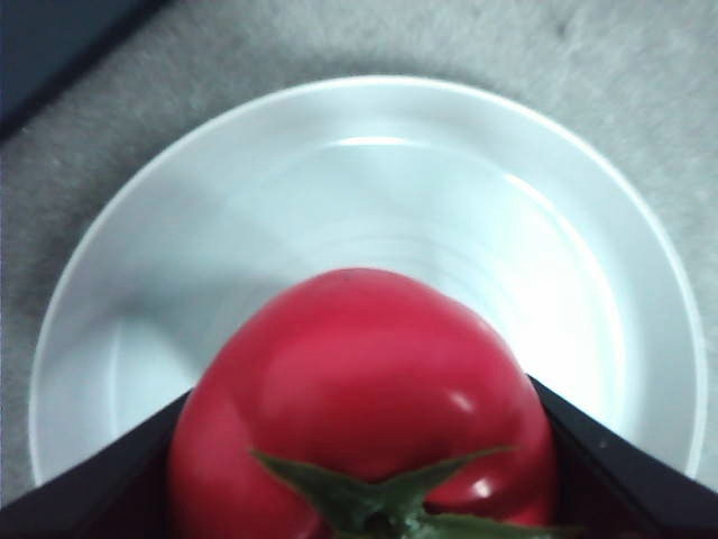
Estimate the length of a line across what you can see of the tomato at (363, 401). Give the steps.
Real size ≈ 6.1 cm
Edges: (182, 413), (533, 390)
Size in the image = √((533 − 182)² + (413 − 390)²) = 352 px
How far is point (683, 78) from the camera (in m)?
0.160
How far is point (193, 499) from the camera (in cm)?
7.7
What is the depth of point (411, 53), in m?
0.149
